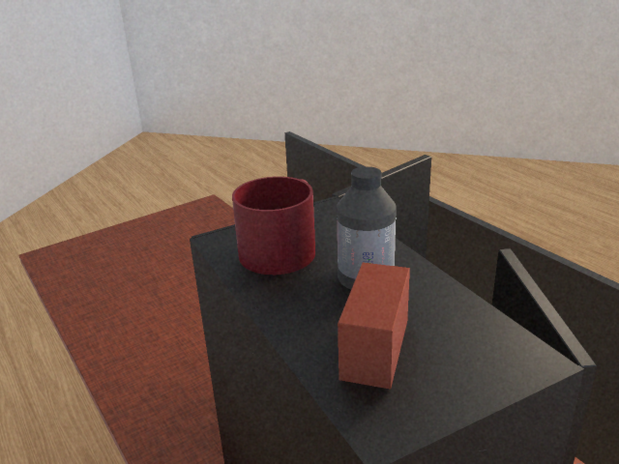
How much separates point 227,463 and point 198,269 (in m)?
0.36

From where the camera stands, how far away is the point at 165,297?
4.671 feet

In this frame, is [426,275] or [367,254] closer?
[367,254]

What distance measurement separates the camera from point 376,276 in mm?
559

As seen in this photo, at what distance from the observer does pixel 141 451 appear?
1022 millimetres

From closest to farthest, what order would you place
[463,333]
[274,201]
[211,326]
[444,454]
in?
[444,454] → [463,333] → [274,201] → [211,326]

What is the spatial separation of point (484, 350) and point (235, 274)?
0.28 m

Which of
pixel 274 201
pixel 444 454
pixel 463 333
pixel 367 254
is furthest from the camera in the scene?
pixel 274 201

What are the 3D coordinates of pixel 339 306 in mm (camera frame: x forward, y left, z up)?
(626, -31, -77)

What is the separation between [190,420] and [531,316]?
67.5 centimetres

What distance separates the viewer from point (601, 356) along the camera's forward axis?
1.24 m

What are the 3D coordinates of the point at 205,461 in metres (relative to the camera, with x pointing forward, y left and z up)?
(1.000, 0.172, -0.379)

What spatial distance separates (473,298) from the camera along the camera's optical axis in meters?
0.63

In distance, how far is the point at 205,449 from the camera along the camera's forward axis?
40.22 inches

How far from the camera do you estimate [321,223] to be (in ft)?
2.58

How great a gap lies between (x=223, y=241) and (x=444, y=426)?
0.38 m

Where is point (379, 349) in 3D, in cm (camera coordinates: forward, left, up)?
(50.2, -5.7, -9.6)

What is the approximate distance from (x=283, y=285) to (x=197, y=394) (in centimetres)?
56.3

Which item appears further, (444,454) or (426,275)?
(426,275)

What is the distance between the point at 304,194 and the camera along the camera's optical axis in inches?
28.09

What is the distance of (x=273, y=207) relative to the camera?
0.74 metres

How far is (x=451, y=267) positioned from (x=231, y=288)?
0.96 m
